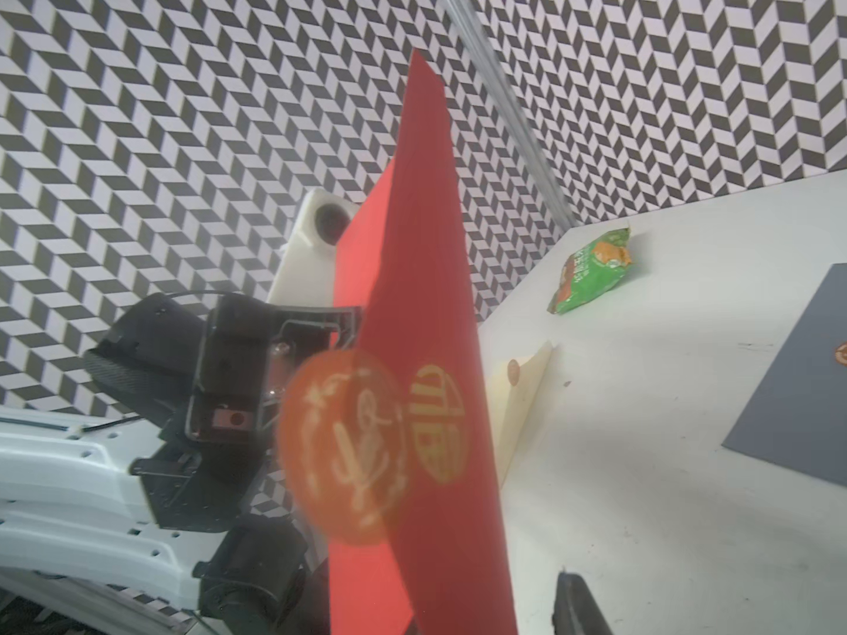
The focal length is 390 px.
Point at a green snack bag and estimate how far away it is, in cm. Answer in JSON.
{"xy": [597, 265], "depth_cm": 55.0}
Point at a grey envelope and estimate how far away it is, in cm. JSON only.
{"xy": [843, 423], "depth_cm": 26.9}
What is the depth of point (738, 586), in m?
0.241
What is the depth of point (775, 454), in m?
0.280
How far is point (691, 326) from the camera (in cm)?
41.9
